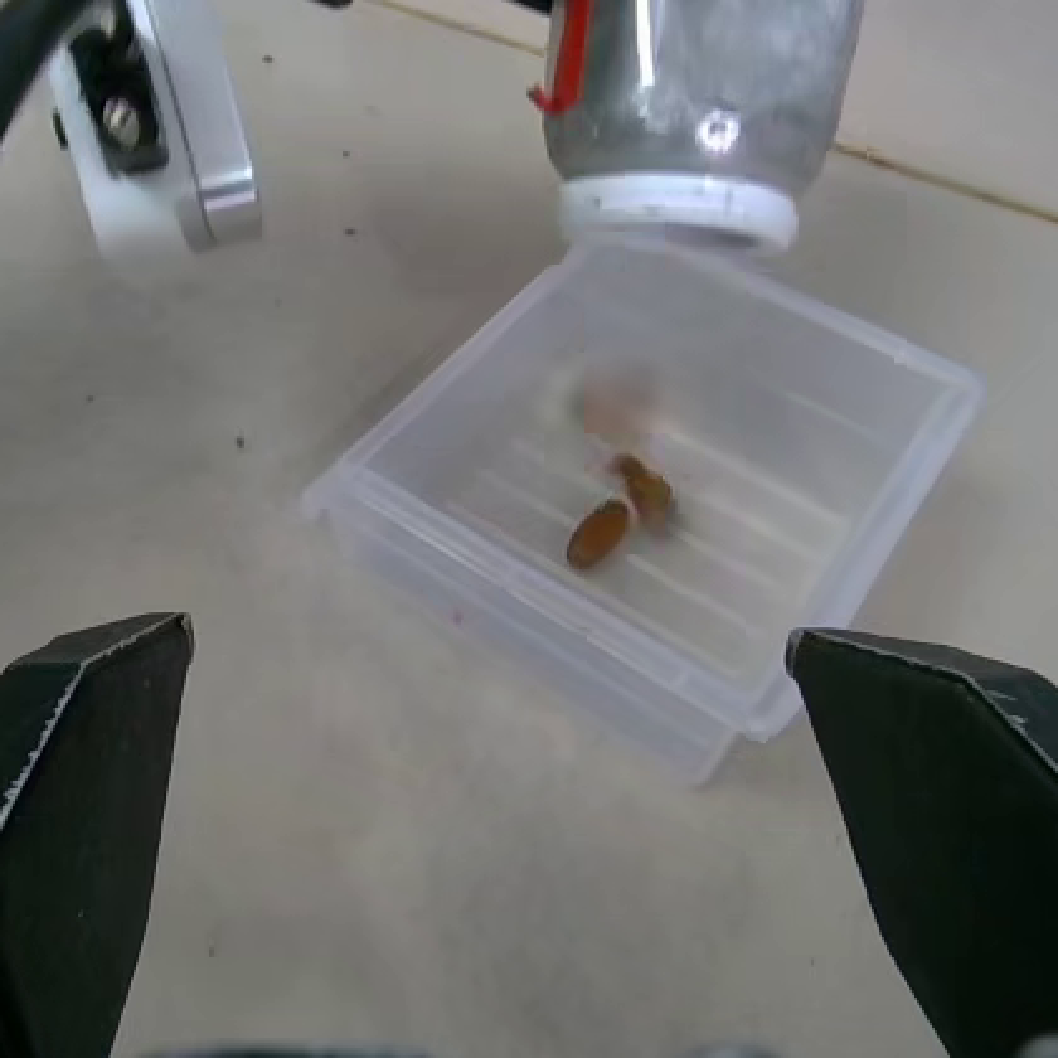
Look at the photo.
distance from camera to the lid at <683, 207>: 7 inches
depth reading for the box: 9 inches
